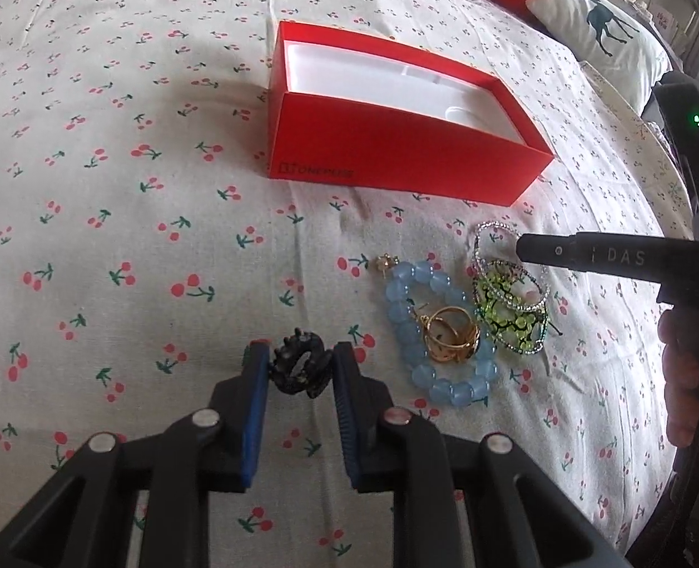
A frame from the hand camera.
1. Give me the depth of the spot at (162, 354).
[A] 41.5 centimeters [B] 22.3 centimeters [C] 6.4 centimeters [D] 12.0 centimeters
D
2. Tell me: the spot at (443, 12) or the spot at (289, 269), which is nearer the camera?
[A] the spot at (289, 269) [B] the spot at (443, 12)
A
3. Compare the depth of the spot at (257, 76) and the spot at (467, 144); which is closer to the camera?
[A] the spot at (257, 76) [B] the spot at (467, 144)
B
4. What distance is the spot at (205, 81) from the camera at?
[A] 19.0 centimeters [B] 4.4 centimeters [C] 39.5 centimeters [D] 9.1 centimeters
A
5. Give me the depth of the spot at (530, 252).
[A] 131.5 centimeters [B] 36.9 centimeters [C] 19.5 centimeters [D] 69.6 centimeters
C
